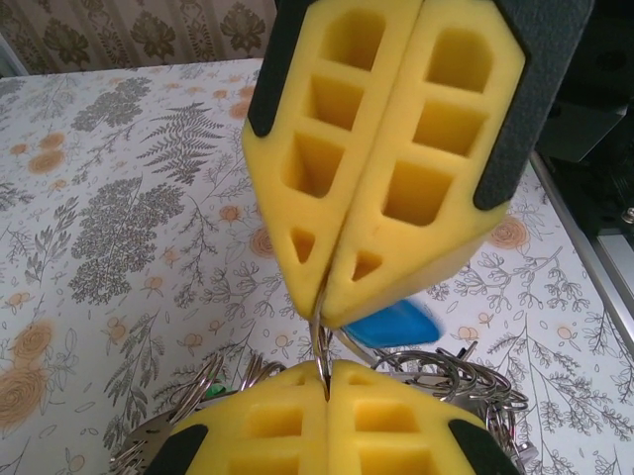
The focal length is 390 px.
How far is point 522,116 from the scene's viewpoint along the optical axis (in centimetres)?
6.2

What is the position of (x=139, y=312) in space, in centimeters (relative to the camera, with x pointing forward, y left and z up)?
(30.9, 14.6, -6.0)

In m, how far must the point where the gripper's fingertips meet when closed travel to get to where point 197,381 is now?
0.20

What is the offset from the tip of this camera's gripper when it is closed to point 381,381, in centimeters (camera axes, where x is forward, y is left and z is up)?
(-1.6, -1.1, 0.5)

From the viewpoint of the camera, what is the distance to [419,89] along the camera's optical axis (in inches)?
2.61

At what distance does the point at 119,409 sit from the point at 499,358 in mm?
263

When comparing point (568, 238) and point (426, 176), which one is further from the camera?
point (568, 238)

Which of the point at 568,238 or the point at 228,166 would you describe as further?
the point at 228,166

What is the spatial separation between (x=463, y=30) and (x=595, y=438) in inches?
10.53

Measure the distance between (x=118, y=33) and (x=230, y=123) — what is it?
30.0cm

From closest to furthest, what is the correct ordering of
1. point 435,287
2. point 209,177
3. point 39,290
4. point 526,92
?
point 526,92
point 435,287
point 39,290
point 209,177

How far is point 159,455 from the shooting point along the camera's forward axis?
56 mm

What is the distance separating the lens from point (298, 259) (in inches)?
2.87

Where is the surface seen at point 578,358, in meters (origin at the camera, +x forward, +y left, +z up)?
(0.260, -0.175, -0.082)

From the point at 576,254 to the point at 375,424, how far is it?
1.024 ft

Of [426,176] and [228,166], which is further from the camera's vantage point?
[228,166]

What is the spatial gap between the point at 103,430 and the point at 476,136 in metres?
0.29

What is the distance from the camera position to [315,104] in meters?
0.08

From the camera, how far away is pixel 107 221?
1.233 ft

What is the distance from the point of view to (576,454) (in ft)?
0.74

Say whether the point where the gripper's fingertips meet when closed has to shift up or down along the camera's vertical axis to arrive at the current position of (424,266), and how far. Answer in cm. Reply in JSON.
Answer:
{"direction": "up", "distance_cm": 2.9}

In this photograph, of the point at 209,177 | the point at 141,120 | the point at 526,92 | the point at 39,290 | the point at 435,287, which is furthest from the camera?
the point at 141,120

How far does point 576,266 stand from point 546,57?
11.86 inches

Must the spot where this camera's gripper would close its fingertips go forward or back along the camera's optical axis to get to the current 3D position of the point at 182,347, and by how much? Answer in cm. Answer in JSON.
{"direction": "forward", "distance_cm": 19.3}

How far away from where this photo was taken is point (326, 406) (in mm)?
69

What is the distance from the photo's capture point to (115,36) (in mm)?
596

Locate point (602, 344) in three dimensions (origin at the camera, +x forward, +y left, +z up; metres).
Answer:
(0.265, -0.196, -0.074)
